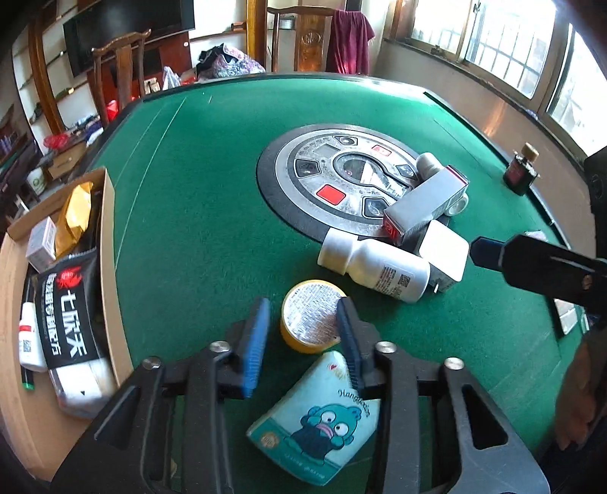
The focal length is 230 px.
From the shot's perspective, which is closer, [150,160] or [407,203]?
[407,203]

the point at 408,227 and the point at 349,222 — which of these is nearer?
the point at 408,227

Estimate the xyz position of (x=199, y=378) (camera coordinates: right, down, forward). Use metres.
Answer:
(-0.032, 0.040, 0.060)

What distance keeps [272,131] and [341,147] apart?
0.098 meters

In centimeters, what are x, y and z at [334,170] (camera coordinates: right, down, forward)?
(3.7, -8.6, 24.7)

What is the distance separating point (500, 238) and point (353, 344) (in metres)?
0.270

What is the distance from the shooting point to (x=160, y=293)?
15.9 cm

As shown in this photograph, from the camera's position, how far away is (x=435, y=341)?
14.8cm

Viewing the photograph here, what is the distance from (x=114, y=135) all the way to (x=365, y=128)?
1.531 ft

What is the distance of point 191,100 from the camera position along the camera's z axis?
1.245 feet

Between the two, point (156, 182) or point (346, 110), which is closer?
point (156, 182)

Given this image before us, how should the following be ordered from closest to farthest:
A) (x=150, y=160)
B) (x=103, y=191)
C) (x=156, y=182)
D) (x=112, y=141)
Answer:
(x=103, y=191)
(x=156, y=182)
(x=150, y=160)
(x=112, y=141)

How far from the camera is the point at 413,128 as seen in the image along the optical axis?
345mm

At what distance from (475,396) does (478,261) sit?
0.090 metres

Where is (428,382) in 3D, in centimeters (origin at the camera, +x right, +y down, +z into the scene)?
(4.4, 4.6, 6.2)

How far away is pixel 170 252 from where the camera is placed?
0.180 meters

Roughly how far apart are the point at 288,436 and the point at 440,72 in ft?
5.832

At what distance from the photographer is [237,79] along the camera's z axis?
44.1cm

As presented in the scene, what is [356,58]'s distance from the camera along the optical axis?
0.864m

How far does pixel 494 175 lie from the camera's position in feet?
0.974

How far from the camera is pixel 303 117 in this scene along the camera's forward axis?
32.4 cm

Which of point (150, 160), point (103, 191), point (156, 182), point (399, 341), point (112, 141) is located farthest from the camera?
point (112, 141)

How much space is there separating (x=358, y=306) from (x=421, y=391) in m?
0.101
